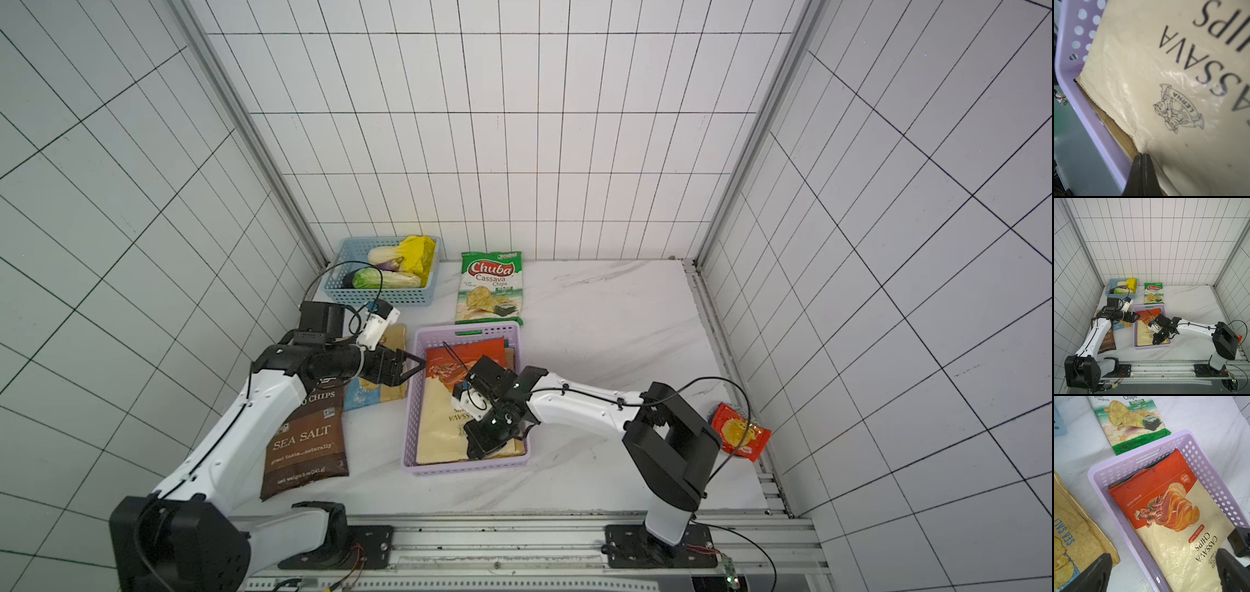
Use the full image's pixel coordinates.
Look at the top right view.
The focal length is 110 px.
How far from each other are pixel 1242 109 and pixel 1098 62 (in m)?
0.104

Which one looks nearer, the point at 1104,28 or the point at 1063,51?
the point at 1104,28

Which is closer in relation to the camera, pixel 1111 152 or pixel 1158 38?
pixel 1158 38

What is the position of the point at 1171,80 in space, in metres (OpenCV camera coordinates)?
(0.011, -0.009, 0.063)

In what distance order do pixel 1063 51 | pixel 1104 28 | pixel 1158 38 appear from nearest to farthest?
pixel 1158 38
pixel 1104 28
pixel 1063 51

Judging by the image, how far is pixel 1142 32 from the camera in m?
0.069

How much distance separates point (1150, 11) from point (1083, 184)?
0.482m

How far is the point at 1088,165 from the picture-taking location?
306 millimetres

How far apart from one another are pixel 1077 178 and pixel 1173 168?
0.466 m

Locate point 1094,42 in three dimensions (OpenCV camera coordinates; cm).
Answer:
(-5.1, -4.6, 9.4)

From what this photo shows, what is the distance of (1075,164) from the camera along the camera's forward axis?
353 mm

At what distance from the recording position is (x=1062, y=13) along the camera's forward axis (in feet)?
0.294

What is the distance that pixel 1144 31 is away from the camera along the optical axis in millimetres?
68

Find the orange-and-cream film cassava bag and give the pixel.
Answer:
(1176, 67)

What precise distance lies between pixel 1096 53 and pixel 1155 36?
61mm

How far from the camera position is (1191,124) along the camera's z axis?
63 millimetres

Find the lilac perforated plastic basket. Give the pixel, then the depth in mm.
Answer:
(1064, 50), 106 mm

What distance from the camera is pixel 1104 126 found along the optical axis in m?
0.108

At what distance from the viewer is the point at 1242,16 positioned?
5.0cm
